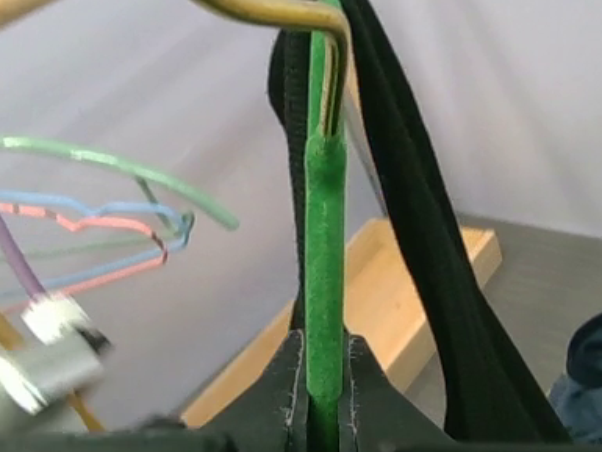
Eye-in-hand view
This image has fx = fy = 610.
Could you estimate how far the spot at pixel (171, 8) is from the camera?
The spot at pixel (171, 8) sits 845 mm from the camera.
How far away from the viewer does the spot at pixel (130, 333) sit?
The scene depth at the spot at pixel (130, 333) is 877 mm.
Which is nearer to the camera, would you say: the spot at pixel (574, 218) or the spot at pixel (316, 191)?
In this photo, of the spot at pixel (574, 218) and the spot at pixel (316, 191), the one closer to the camera is the spot at pixel (316, 191).
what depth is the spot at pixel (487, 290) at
The z-distance from the camera to the spot at pixel (487, 290) is 839 mm.
